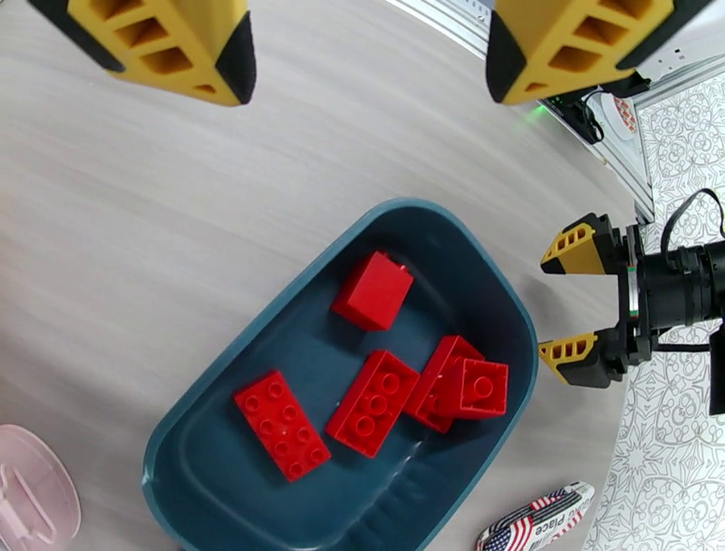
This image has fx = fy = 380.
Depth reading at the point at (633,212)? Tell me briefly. It's roughly 47.4 cm from the lens.
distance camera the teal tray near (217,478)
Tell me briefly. Roughly 19.5 cm from the viewpoint.
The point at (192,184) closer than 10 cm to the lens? No
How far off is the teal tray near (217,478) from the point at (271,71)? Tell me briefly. 29.2 cm
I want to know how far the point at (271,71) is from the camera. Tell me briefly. About 26.2 cm.
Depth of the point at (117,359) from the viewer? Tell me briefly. I'd say 18.8 cm.
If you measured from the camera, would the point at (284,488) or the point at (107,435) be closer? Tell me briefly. the point at (107,435)
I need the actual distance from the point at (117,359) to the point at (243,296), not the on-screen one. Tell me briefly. Just about 9.3 cm.
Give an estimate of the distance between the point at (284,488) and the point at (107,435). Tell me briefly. 12.0 cm or so.
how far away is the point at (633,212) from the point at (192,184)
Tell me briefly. They're about 58.7 cm apart.
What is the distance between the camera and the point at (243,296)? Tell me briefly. About 22.9 cm from the camera.
